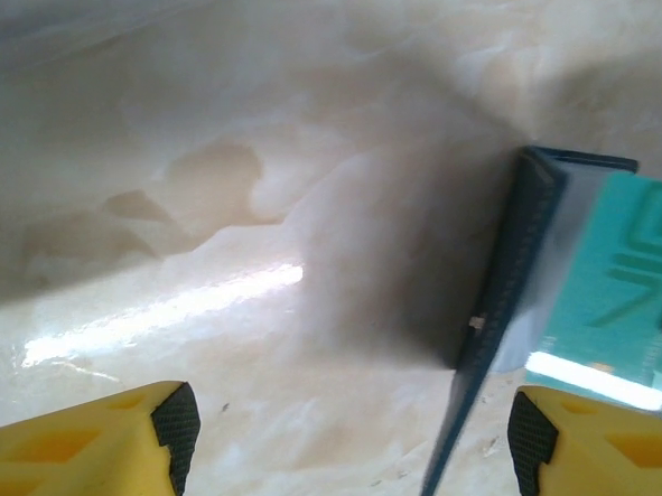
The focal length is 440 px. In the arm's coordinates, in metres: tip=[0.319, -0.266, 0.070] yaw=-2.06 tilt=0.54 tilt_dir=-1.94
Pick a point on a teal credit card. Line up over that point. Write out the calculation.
Teal credit card: pixel (643, 258)
Where the gripper would land: (262, 296)
Offset right in the image ≈ 0.117 m
Offset up in the image ≈ 0.007 m
Image right, in the arm's axes = (cos(yaw), sin(yaw)) = (cos(-2.06), sin(-2.06)) = (-0.470, -0.883)
Image up, in the arm's axes = (-sin(yaw), cos(yaw)) = (0.883, -0.470)
Move = offset right × image right + offset up × image up = 0.117 × (-0.470, -0.883) + 0.007 × (0.883, -0.470) = (-0.049, -0.107) m
Target = tip + move = (0.319, -0.266) + (-0.049, -0.107) = (0.270, -0.373) m
Distance to move = √((-0.049)² + (-0.107)²) = 0.118 m
Lined up to begin with (within 0.02 m)? 0.118 ≥ 0.02, so no
